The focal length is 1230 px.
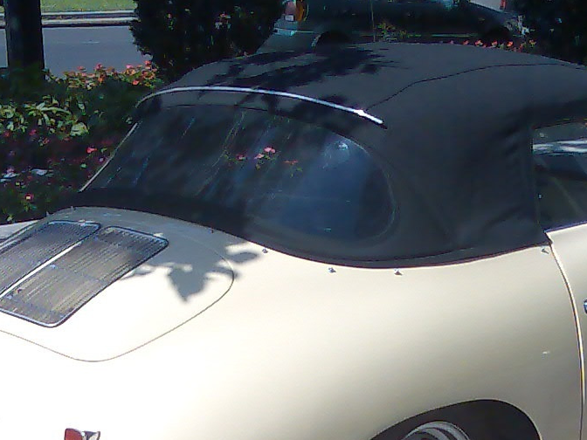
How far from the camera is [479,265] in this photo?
3609 millimetres

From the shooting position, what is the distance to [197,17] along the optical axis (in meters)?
11.0

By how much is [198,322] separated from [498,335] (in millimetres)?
872

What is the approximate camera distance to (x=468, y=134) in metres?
3.74

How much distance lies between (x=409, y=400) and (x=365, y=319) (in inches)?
9.8

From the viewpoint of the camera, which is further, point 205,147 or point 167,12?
point 167,12

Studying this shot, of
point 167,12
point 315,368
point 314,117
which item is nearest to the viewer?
point 315,368

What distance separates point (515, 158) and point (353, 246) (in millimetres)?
685

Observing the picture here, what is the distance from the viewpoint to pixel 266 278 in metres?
3.39

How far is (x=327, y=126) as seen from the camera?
368cm

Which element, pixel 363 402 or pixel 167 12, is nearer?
pixel 363 402

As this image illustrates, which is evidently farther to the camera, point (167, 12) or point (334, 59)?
point (167, 12)

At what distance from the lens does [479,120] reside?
3.79m

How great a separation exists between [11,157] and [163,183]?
3172 mm

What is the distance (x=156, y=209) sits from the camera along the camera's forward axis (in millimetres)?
3871

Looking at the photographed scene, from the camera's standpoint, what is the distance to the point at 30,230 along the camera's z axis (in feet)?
13.3

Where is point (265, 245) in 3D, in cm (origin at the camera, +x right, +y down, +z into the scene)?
(-8, 7, 353)

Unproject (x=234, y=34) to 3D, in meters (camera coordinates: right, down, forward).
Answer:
(-0.53, -1.67, 11.21)

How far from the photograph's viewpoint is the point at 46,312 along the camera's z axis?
134 inches

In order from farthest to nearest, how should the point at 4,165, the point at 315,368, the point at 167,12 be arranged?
the point at 167,12 > the point at 4,165 > the point at 315,368

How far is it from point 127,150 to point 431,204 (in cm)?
120

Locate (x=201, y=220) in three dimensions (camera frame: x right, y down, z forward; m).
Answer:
(-0.27, 0.00, 3.69)

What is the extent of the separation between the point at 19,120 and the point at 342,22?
942 cm
